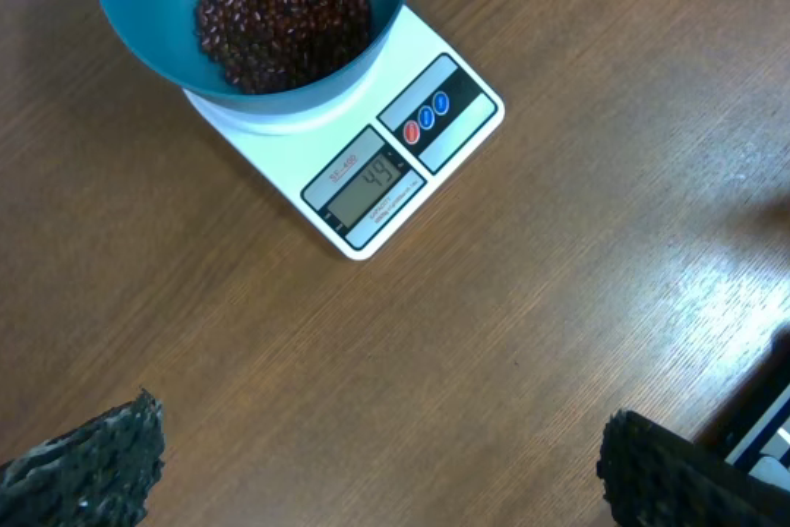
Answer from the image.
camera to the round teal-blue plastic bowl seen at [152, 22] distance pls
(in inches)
Approximately 10.6 in.
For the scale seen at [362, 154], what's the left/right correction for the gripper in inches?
0.7 in to the left.
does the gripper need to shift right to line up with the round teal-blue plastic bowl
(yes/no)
No.
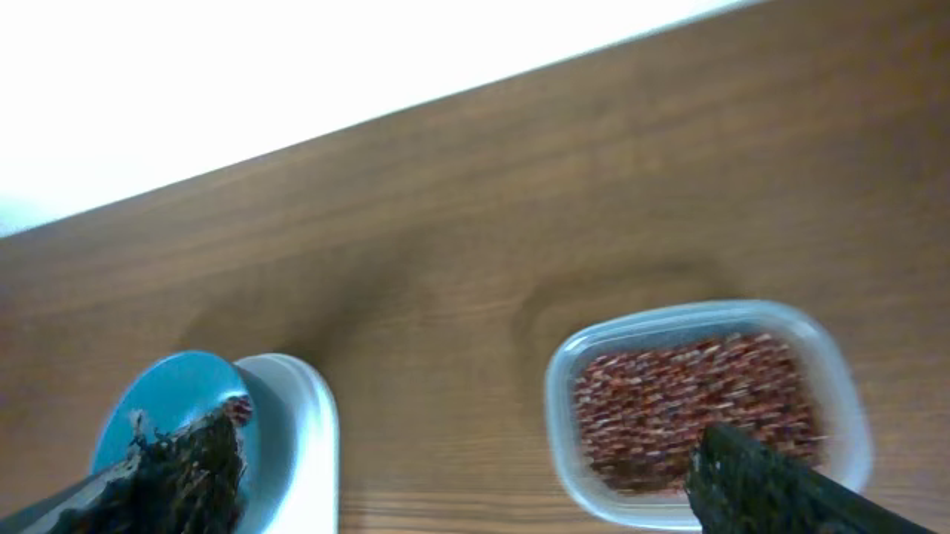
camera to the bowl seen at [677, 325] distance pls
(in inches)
Approximately 11.6 in.
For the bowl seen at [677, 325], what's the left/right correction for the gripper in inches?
5.0 in to the right.
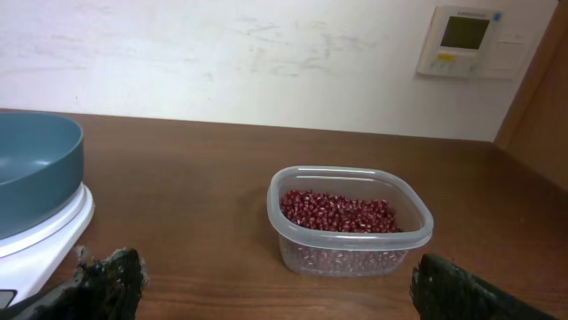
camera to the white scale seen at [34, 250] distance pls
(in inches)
Approximately 10.3 in.
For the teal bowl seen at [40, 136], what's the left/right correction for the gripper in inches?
11.2 in to the left.
